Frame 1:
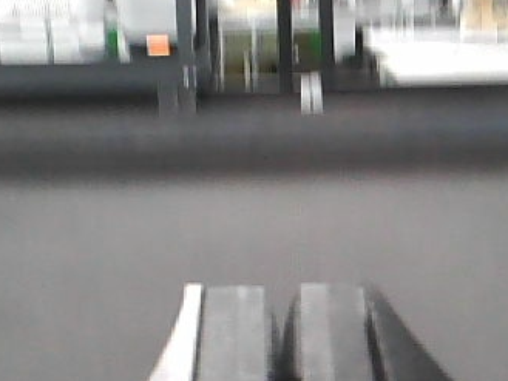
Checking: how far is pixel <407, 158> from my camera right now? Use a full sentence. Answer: The camera sees pixel <407, 158> at a depth of 98.8 cm.
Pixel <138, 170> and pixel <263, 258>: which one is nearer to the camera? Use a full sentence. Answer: From the camera's viewpoint, the closer of pixel <138, 170> and pixel <263, 258> is pixel <263, 258>.
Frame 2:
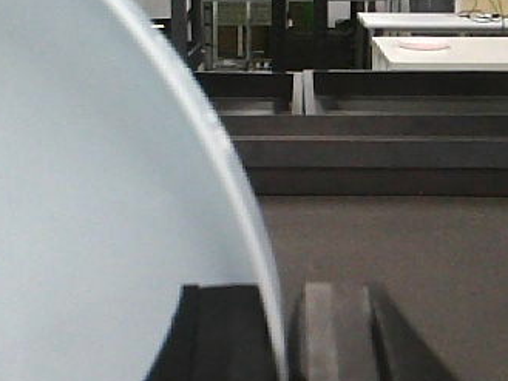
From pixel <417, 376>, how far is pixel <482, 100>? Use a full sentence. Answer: The real-world distance between pixel <417, 376> and pixel <482, 100> is approximately 191.8 cm.
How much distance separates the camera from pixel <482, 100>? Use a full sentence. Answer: The range from the camera to pixel <482, 100> is 190.2 cm.
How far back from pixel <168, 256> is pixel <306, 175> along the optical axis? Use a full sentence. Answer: Along the optical axis, pixel <306, 175> is offset behind pixel <168, 256> by 89.8 cm.
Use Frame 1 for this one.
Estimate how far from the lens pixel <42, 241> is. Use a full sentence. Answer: The depth of pixel <42, 241> is 77.4 cm.
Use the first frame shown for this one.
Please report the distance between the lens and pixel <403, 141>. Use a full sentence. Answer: From where the picture was taken, pixel <403, 141> is about 97.9 cm away.
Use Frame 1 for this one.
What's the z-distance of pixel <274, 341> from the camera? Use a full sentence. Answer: Relative to the camera, pixel <274, 341> sits at a depth of 10.0 cm.
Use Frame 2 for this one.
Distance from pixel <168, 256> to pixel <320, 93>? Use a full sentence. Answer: Measured in 3D, the distance from pixel <320, 93> to pixel <168, 256> is 176.4 cm.
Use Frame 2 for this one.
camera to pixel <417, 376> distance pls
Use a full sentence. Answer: Looking through the camera, pixel <417, 376> is about 8.5 cm away.
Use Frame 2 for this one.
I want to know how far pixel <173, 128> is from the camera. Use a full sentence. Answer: Pixel <173, 128> has a depth from the camera of 12.3 cm.
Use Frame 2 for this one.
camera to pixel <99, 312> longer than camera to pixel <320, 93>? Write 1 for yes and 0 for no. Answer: 0
